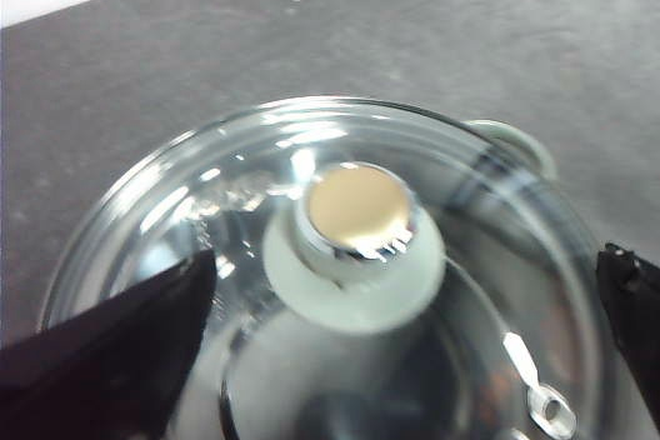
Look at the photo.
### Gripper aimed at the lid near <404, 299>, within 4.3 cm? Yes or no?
No

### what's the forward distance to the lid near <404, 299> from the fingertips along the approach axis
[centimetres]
The lid near <404, 299>: 7.5 cm.

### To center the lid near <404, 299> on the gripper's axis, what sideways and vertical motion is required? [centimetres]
You'd move 0.2 cm to the left and 6.2 cm down.

